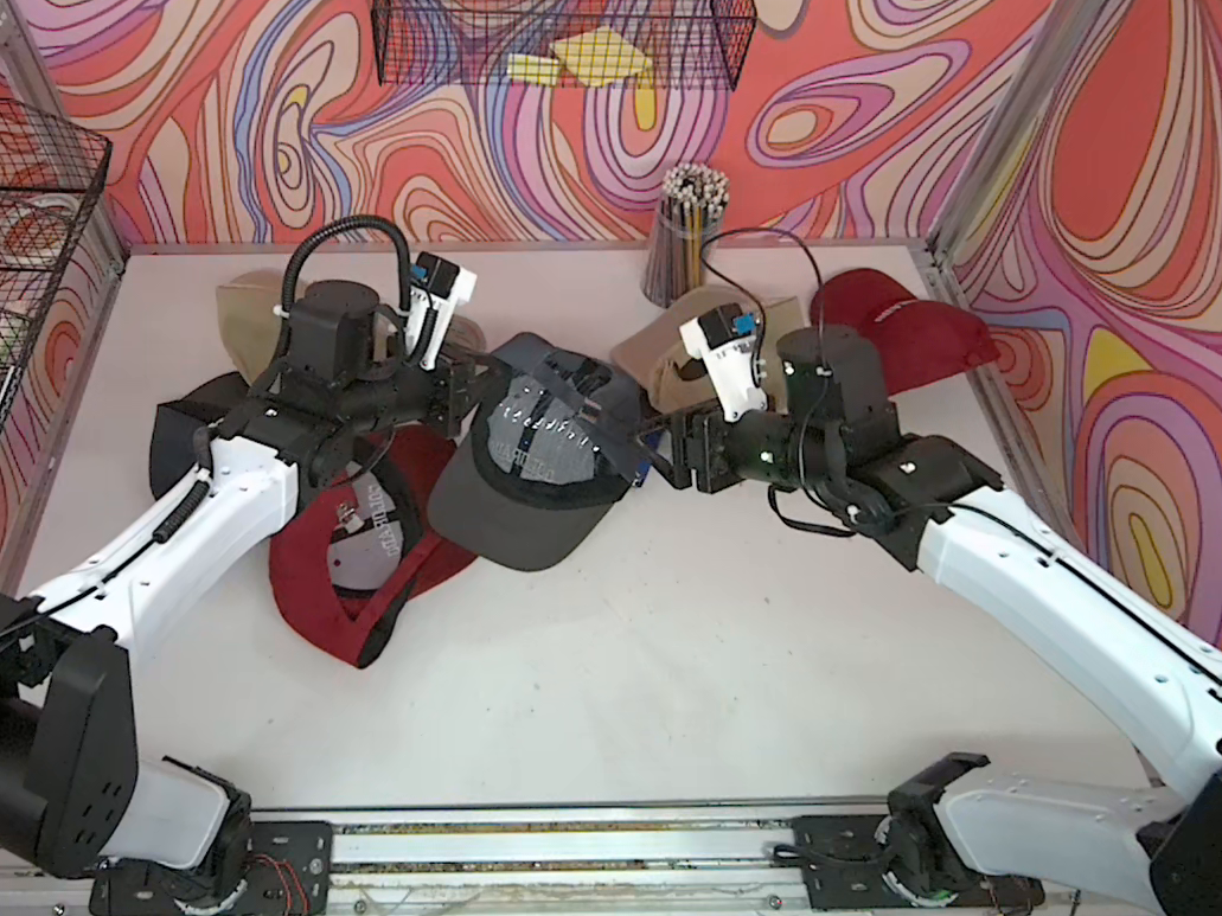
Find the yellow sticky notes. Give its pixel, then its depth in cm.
(595, 55), 92.3 cm
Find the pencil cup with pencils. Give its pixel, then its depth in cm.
(688, 222), 104.6 cm
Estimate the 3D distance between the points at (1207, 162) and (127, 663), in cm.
98.0
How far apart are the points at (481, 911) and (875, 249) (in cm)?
97.5
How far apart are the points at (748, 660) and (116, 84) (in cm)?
97.4
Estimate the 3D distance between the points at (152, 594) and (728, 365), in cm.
46.7
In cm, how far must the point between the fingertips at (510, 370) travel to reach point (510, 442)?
15.0
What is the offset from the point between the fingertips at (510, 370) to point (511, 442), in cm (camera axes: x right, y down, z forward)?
0.4, 8.3, 12.5
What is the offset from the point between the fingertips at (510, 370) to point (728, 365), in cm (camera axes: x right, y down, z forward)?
17.8, -0.8, -8.8
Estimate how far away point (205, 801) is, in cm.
62.8
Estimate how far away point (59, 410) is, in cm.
111.6
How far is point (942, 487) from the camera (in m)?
0.561
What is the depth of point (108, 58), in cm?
103.8
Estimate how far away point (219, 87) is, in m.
1.075
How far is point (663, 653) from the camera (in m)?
0.876
